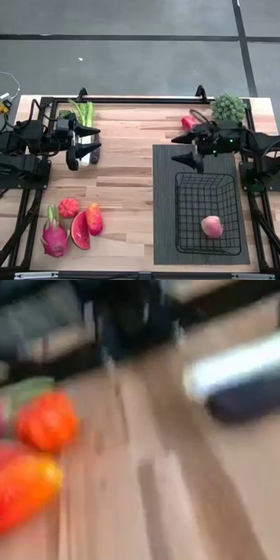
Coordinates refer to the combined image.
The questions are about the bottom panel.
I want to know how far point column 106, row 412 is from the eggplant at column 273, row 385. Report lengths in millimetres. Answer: 212 mm
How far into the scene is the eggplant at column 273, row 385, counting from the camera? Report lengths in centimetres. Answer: 47.3 cm
